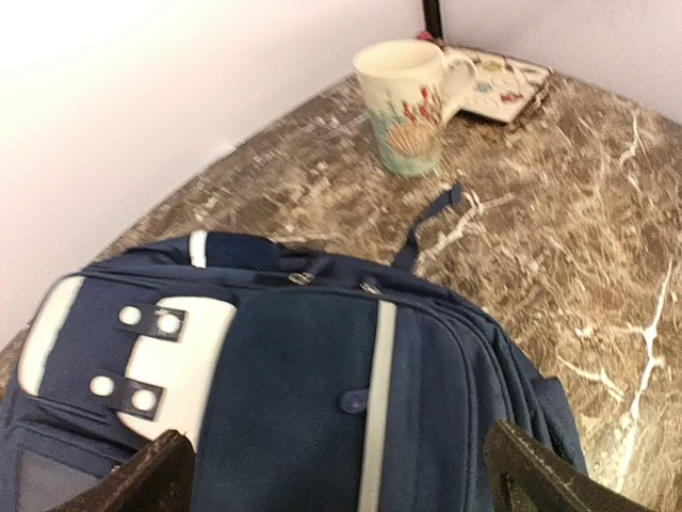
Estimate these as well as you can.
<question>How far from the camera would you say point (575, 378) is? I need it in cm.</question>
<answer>approximately 23.8 centimeters</answer>
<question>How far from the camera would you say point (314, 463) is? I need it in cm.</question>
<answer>approximately 17.2 centimeters</answer>
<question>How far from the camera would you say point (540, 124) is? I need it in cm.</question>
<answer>approximately 42.9 centimeters</answer>
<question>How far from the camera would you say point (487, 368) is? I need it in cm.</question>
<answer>approximately 20.1 centimeters</answer>
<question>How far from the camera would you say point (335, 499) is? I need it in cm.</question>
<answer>approximately 15.7 centimeters</answer>
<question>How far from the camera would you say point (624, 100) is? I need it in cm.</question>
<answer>approximately 42.6 centimeters</answer>
